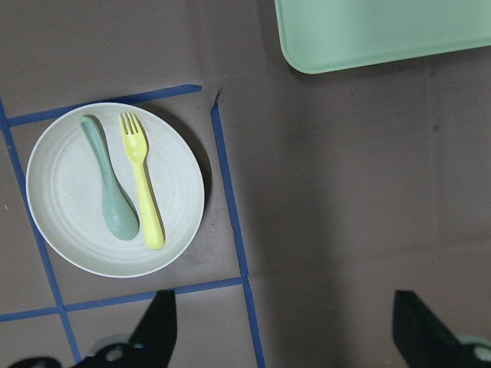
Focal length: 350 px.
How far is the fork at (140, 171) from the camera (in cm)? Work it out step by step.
Physical size ≈ 16.4 cm
Opposite edges: (129, 112), (156, 249)
Size in the image = sqrt((156 - 129)^2 + (249 - 112)^2) = 140 px
Distance from the camera = focal length * physical size / size in the image = 350 * 16.4 / 140 = 41.0 cm
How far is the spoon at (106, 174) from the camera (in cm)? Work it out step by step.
Physical size ≈ 15.4 cm
Opposite edges: (87, 116), (128, 240)
Size in the image = sqrt((128 - 87)^2 + (240 - 116)^2) = 131 px
Distance from the camera = focal length * physical size / size in the image = 350 * 15.4 / 131 = 41.1 cm
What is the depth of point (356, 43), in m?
0.39
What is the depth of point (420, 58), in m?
0.40
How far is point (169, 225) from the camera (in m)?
0.43
